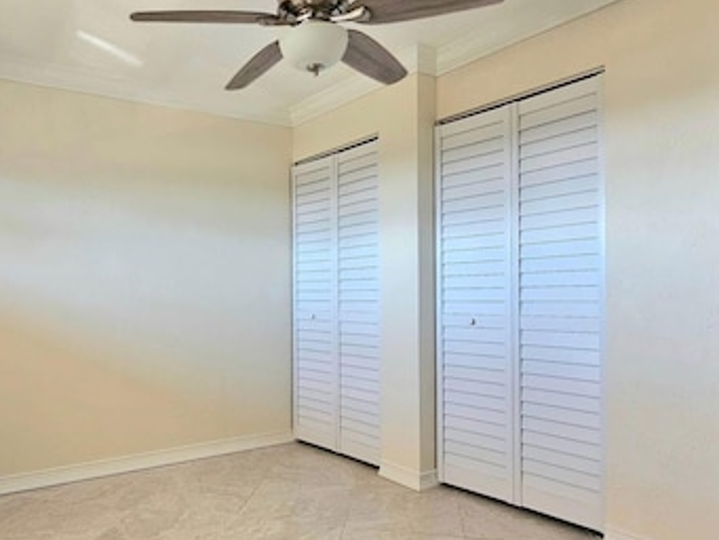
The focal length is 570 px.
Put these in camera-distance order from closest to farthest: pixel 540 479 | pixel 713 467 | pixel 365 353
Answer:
pixel 713 467, pixel 540 479, pixel 365 353

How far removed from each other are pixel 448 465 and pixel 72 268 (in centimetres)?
243

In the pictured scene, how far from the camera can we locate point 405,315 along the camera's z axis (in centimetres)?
332

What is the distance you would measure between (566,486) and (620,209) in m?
1.25

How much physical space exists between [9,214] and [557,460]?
10.2ft

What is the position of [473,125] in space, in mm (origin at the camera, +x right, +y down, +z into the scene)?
(561, -743, 3163)

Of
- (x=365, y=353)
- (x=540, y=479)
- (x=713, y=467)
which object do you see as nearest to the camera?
(x=713, y=467)

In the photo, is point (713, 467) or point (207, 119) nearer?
point (713, 467)

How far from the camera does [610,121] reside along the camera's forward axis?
261 cm

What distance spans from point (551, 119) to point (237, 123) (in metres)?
2.07

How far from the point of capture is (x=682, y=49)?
2.44 meters

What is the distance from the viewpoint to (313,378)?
3.98 metres

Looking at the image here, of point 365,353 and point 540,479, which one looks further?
point 365,353

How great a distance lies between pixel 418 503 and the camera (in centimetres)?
300

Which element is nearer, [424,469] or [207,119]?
[424,469]

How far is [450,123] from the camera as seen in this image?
3278mm

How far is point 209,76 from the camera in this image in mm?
3392

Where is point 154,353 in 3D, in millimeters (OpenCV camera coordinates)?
(-1314, 532, 3452)

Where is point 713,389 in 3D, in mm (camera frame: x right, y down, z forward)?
(1263, 445, 2297)

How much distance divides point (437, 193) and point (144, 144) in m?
1.83

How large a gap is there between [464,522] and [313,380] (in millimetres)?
1533

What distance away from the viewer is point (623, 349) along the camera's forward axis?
8.33 feet

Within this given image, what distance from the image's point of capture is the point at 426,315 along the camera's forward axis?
3.29 m
